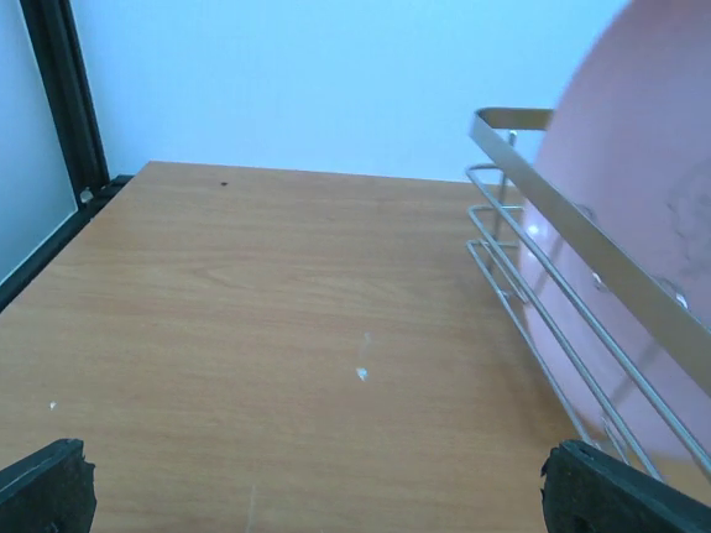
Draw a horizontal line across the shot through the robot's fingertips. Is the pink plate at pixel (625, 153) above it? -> yes
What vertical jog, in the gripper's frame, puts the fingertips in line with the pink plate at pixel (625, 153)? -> 37 mm up
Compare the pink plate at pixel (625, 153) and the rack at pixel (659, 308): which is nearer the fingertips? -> rack
